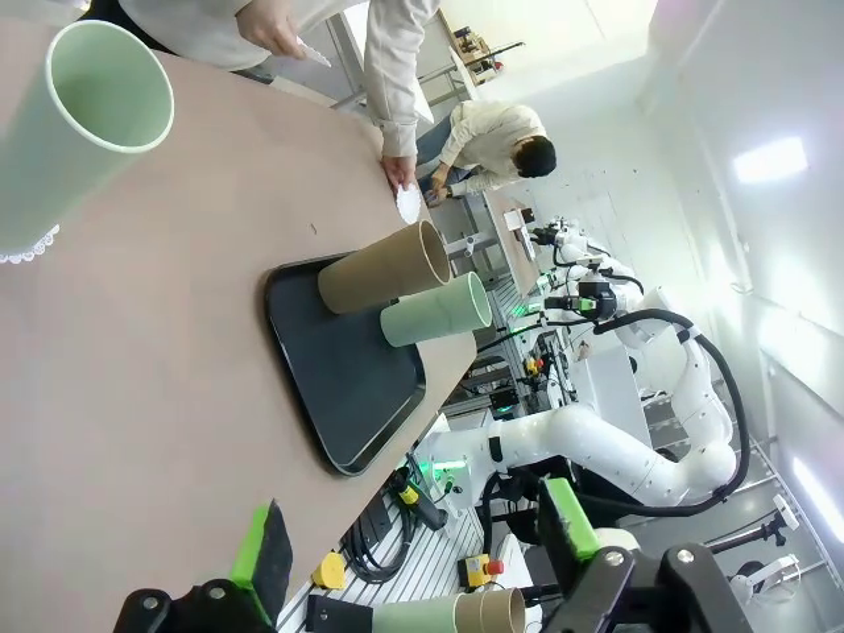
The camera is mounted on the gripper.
Between the tan cup @ <405, 264> and the mint cup @ <95, 111>, what's the distance? Report lengths in centimetres. Return JSON. -> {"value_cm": 37.8}
How wide is the tan cup @ <405, 264>, for grasping purposes? Report lengths in centimetres. Return JSON. -> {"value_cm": 7.1}
I'm curious how long the tan cup @ <405, 264> is. Report lengths in centimetres. Return JSON. -> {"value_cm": 16.9}
